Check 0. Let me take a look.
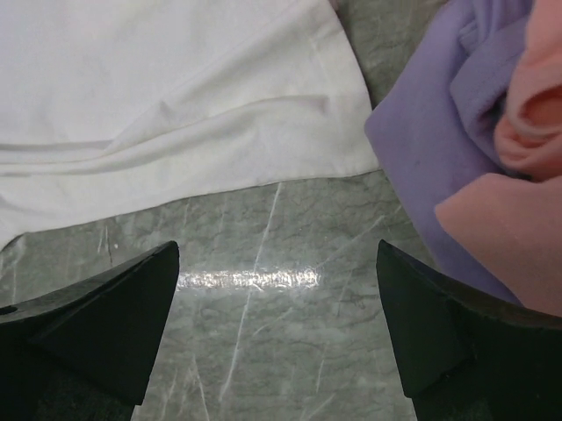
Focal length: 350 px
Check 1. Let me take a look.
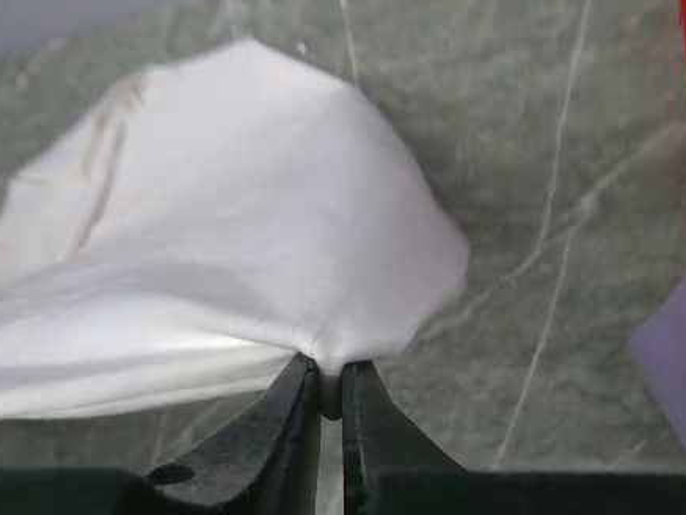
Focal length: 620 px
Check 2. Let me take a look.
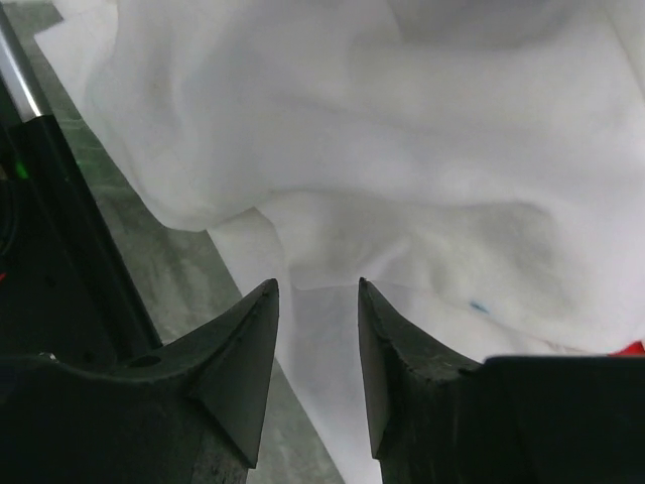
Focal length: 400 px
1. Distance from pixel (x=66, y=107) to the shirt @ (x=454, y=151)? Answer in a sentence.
The distance separating the shirt @ (x=454, y=151) and pixel (x=66, y=107) is roughly 0.166m.
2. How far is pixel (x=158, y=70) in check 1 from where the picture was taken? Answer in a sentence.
Pixel (x=158, y=70) in check 1 lies at roughly 0.635m from the camera.
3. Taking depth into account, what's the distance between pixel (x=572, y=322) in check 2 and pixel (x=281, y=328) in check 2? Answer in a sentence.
The straight-line distance between pixel (x=572, y=322) in check 2 and pixel (x=281, y=328) in check 2 is 0.123m.
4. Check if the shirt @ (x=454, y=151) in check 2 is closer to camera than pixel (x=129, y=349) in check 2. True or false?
True.
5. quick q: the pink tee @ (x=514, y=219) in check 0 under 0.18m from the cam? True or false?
True.
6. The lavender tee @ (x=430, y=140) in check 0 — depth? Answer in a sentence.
The distance between the lens and the lavender tee @ (x=430, y=140) in check 0 is 0.170m.
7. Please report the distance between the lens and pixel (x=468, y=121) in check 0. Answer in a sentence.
Pixel (x=468, y=121) in check 0 is at a depth of 0.153m.
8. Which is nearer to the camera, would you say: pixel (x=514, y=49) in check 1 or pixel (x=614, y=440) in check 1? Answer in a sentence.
Looking at pixel (x=514, y=49) in check 1 and pixel (x=614, y=440) in check 1, the camera sits closer to pixel (x=614, y=440) in check 1.
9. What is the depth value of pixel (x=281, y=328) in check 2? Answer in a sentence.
The camera's distance to pixel (x=281, y=328) in check 2 comes out to 0.182m.
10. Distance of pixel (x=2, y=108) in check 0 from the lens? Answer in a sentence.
Pixel (x=2, y=108) in check 0 is at a depth of 0.345m.
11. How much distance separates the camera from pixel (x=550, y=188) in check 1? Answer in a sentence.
The picture puts pixel (x=550, y=188) in check 1 at a depth of 0.457m.
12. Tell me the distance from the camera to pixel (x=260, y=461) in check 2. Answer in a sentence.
Measured from the camera, pixel (x=260, y=461) in check 2 is 0.204m away.
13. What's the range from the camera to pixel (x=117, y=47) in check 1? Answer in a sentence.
The distance between the lens and pixel (x=117, y=47) in check 1 is 0.676m.
